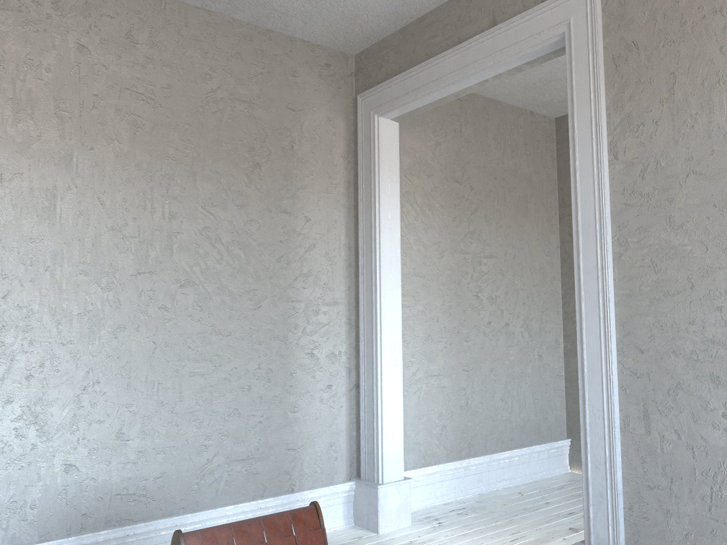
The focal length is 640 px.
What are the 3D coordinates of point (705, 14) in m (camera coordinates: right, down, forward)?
(1.41, -1.07, 2.58)

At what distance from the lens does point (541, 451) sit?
5496mm

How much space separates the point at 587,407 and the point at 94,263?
264cm

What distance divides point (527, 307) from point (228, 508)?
10.1 ft

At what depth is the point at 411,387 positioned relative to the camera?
4.73m

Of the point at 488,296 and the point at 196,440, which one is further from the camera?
the point at 488,296

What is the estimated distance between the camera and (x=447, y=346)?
498cm

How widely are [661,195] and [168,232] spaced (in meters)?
2.63

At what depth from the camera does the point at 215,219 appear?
392 centimetres

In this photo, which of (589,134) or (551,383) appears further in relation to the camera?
(551,383)

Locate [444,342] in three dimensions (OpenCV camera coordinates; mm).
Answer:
(631, 546, 4961)

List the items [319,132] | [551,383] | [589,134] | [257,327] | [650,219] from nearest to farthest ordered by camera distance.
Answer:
[650,219] < [589,134] < [257,327] < [319,132] < [551,383]

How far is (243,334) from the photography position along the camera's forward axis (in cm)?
398

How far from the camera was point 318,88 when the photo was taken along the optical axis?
4.44 m

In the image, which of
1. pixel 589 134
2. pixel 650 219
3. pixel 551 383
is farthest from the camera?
pixel 551 383

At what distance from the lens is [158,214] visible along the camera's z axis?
3.72 m

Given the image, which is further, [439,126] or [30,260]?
[439,126]

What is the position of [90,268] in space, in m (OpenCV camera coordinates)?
(-1.46, -0.02, 3.48)

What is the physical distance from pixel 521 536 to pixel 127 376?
101 inches

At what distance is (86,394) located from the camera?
3423 millimetres

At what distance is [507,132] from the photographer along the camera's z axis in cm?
560

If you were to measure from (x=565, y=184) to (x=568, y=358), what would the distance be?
162cm

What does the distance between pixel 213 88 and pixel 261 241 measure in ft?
3.24
